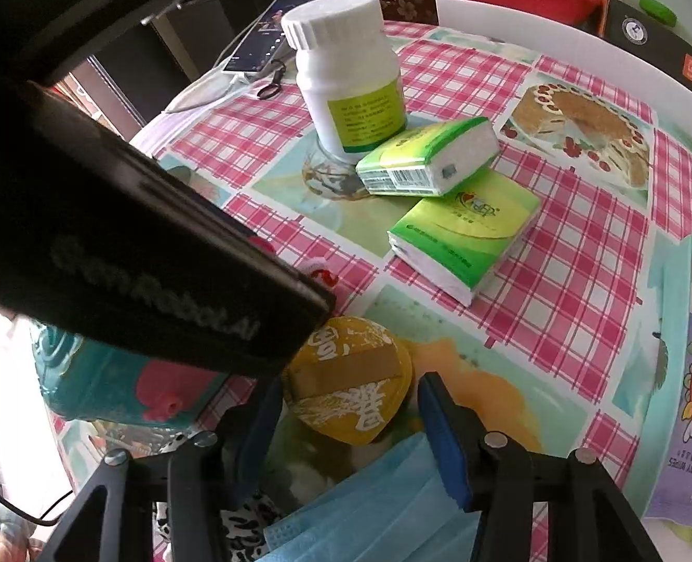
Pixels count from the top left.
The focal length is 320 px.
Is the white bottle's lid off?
No, the white bottle has its lid on.
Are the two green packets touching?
Yes, they're touching.
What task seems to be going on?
Picking up a yellow round object
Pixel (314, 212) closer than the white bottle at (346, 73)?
No.
